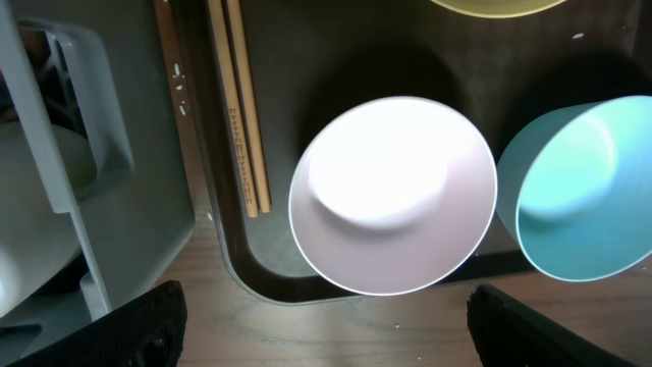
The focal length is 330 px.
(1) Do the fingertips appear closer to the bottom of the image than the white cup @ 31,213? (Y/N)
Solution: Y
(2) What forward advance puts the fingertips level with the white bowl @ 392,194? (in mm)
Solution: 134
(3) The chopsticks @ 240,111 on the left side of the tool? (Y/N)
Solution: Y
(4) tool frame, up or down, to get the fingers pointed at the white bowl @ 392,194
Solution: down
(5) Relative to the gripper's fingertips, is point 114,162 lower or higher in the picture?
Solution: higher
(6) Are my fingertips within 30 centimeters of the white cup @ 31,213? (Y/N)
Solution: Y
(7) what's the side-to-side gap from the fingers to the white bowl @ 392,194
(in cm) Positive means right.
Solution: 4.5
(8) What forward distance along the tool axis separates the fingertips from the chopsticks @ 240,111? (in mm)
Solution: 131
